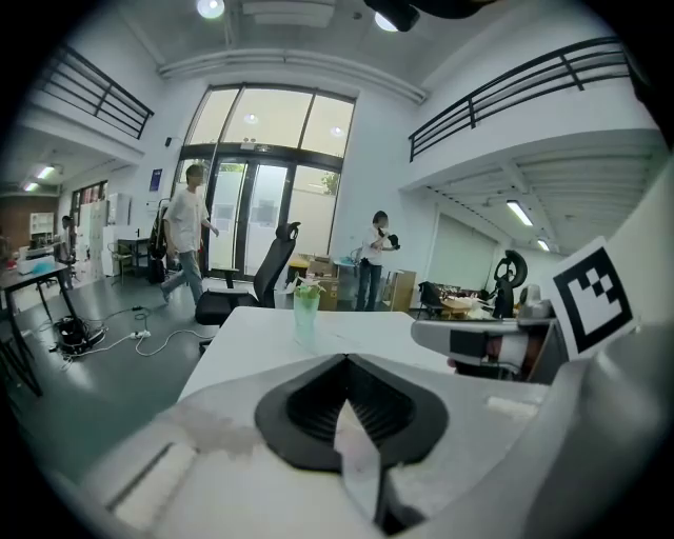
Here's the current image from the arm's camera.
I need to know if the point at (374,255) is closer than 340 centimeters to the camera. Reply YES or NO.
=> YES
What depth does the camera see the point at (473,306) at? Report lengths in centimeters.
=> 323 centimeters
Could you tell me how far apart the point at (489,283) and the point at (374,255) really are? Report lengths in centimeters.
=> 451 centimeters
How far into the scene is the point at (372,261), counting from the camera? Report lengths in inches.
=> 84 inches
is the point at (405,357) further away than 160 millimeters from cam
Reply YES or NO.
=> YES
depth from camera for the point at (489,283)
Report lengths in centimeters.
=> 385 centimeters
